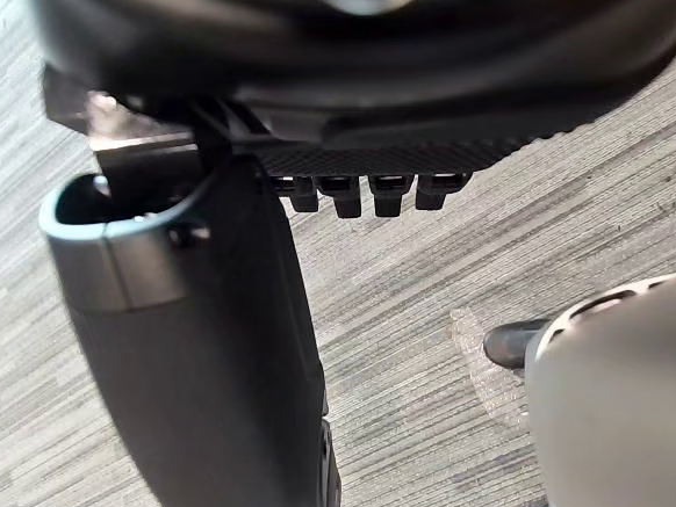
(1) Looking at this photo, what's the depth of point <482, 492>? Measure in m.
Solution: 0.506 m.
(2) farther from camera: point <162, 43> than point <440, 320>?
Solution: No.
(3) Find which of point <380, 371> and point <565, 226> lies farther from the camera.
Solution: Point <380, 371>.
(4) Please give distance of point <162, 43> from point <270, 168>. Measure in m.
Solution: 0.034 m.
(5) At what distance from the camera does point <34, 243> appear? Measure in m.
Solution: 0.957 m.
(6) Estimate the camera's range to point <270, 168>. Measure in m.
Solution: 0.075 m.
(7) dist point <380, 371> to point <482, 492>? Measure in m.
Solution: 0.228 m.
